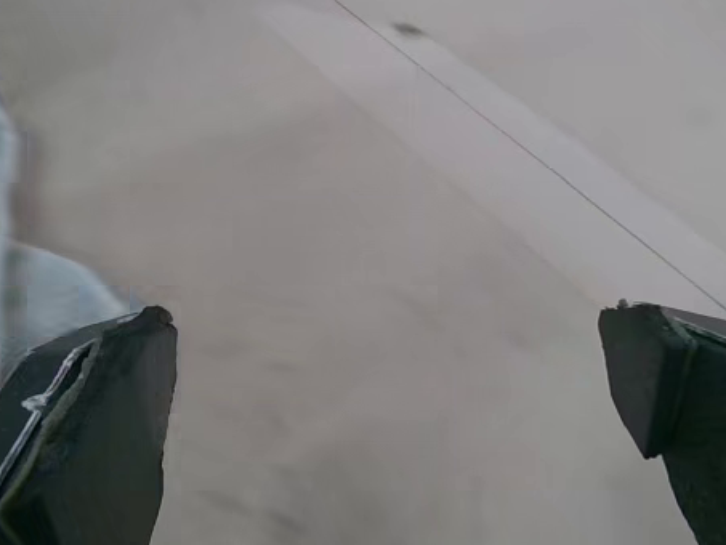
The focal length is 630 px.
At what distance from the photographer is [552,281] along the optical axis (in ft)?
0.635

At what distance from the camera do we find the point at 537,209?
0.700 ft

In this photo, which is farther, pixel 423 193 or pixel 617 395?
pixel 423 193

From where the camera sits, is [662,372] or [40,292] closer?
[662,372]

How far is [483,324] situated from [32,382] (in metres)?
0.132

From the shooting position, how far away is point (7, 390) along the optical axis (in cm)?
6.6

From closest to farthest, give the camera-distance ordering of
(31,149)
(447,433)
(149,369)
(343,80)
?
1. (149,369)
2. (447,433)
3. (31,149)
4. (343,80)

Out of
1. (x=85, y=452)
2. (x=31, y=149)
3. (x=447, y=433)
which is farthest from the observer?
(x=31, y=149)

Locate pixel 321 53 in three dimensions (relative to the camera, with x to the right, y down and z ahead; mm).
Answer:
(-18, -91, 257)

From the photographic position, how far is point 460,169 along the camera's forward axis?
8.74 inches

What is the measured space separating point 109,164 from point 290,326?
0.086m

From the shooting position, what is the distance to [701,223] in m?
0.218

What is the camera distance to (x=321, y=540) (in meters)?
0.136

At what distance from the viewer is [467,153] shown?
0.228m

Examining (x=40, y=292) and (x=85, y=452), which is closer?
(x=85, y=452)

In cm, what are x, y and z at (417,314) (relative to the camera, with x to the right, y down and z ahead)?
(1.5, 1.2, 17.8)

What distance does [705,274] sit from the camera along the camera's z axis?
20.3 centimetres

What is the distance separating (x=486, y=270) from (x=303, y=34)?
0.138m

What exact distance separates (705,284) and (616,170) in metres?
0.053

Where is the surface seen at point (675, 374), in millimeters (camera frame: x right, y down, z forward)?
(41, 13, 83)

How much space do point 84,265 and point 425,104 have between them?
0.140m

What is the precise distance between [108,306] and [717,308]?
0.588 feet

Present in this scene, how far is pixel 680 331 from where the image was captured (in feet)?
0.274
